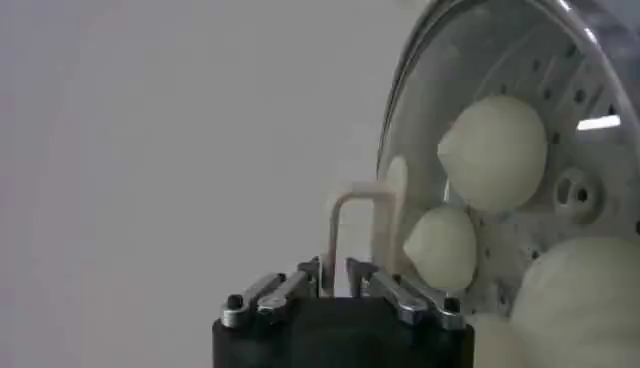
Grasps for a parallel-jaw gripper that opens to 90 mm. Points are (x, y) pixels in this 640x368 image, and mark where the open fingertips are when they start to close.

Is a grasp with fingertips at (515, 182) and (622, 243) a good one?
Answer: No

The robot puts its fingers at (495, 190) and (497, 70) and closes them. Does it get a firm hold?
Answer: No

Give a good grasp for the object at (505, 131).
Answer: [[490, 222], [497, 84]]

